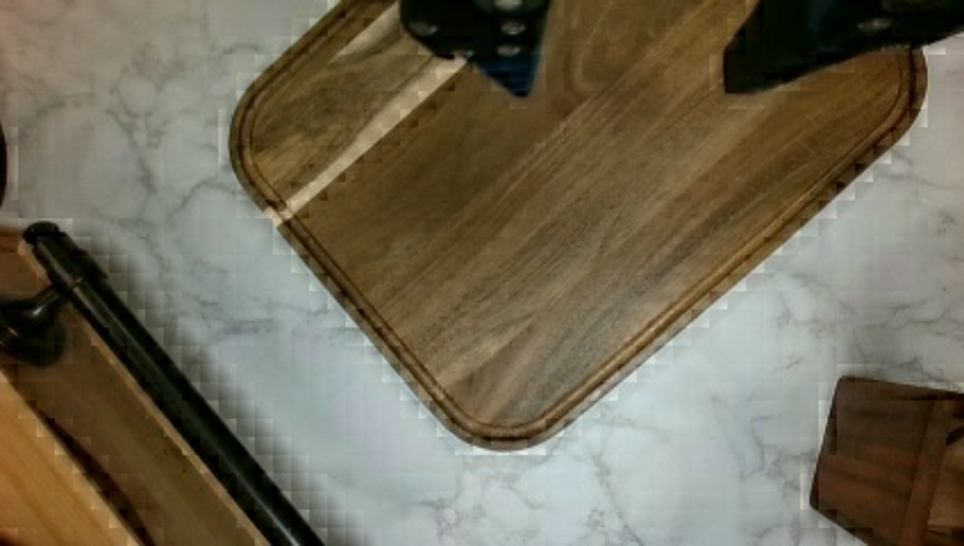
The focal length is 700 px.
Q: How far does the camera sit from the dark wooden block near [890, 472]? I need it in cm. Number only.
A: 35.1
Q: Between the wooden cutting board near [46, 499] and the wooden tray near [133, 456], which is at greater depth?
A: wooden tray
